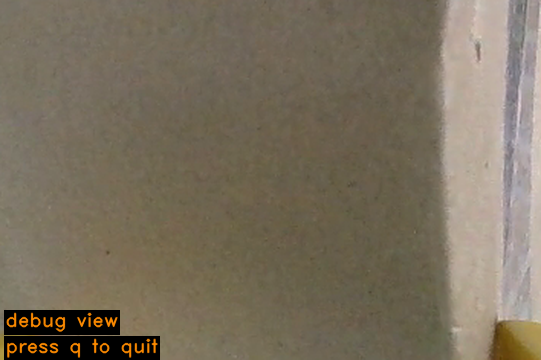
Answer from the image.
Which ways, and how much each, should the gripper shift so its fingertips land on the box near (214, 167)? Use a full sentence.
To bring the fingertips to the box near (214, 167), the gripper must move 0.6 centimeters to the left, 3.9 centimeters up and 0.9 centimeters back.
